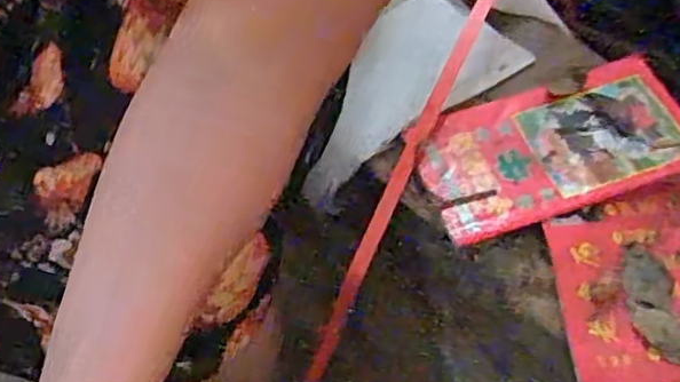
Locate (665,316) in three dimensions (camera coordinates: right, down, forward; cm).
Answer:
(17.9, 6.9, 38.6)

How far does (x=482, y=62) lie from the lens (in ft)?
1.598

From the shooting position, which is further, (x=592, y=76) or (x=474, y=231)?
(x=592, y=76)

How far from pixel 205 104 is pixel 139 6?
0.097 meters

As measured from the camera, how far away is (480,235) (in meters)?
0.414

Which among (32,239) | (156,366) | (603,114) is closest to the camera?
(156,366)

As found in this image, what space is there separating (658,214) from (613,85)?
91 millimetres

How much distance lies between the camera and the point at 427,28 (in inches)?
20.35

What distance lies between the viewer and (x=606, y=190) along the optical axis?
418 millimetres

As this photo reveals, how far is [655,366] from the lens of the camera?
368 mm

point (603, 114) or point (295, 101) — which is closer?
point (295, 101)

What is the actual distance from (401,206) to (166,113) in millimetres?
159

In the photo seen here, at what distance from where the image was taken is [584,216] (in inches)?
16.16

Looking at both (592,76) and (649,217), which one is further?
(592,76)

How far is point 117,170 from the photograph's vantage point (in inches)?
13.58

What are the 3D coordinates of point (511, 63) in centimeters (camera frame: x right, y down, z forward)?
(11.7, -8.7, 48.6)

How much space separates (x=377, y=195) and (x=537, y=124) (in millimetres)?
111

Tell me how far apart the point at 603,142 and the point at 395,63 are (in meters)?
0.159

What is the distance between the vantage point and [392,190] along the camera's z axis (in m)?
0.439

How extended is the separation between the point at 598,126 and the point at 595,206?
58mm

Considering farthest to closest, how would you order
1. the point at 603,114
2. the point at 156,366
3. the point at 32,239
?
the point at 603,114, the point at 32,239, the point at 156,366

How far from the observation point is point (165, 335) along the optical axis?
0.318m

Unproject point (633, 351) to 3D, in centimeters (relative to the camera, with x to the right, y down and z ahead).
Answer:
(15.7, 8.6, 37.4)
